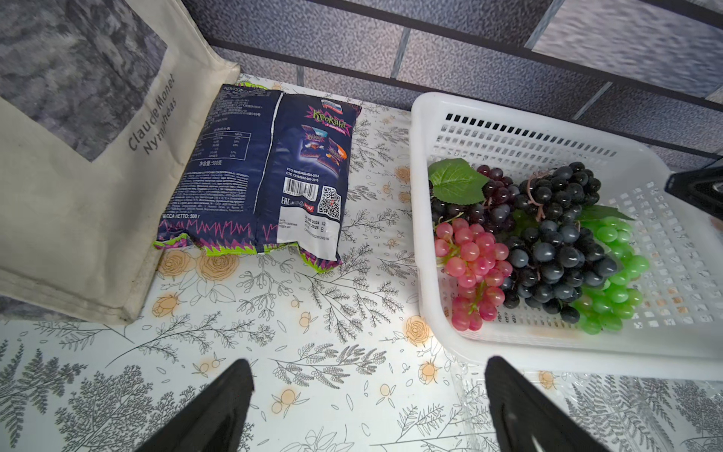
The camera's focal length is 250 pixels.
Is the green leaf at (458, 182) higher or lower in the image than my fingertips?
Higher.
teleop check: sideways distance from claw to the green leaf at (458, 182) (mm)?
Right: 110 mm.
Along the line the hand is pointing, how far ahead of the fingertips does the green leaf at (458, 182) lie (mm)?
227 mm.
